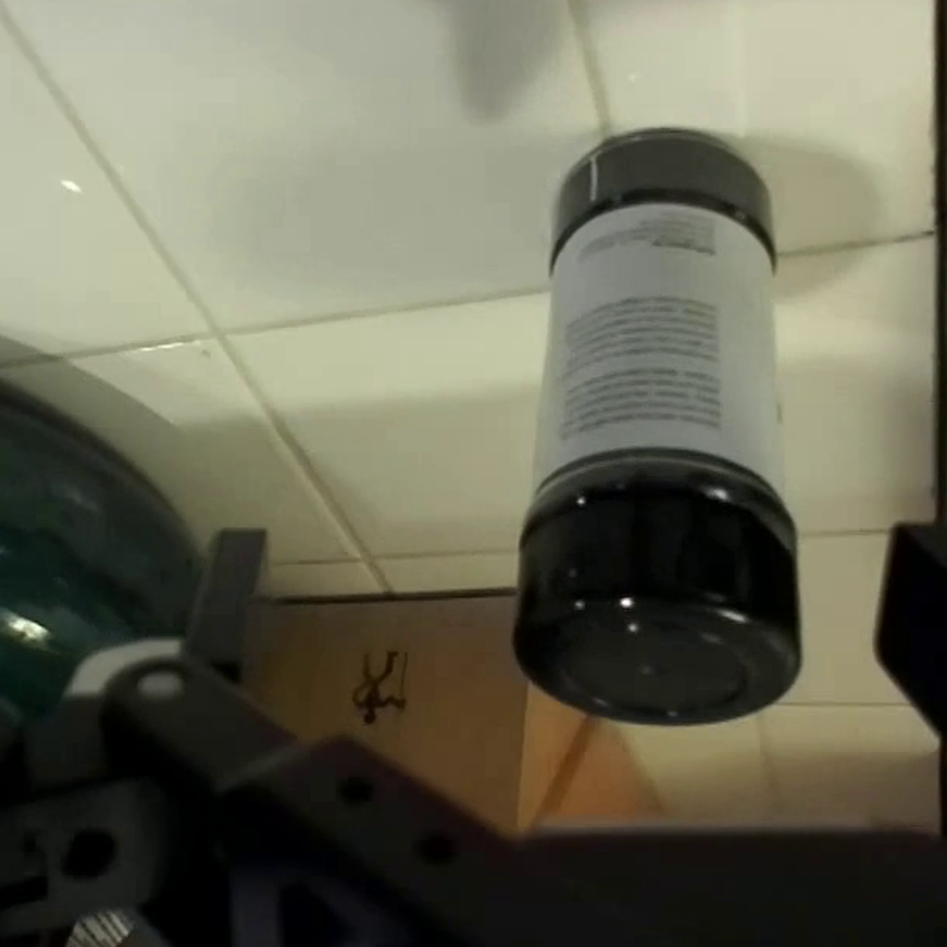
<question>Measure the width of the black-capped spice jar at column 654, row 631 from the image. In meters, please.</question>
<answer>0.039 m</answer>
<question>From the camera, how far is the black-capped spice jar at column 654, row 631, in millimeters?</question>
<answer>171 mm</answer>
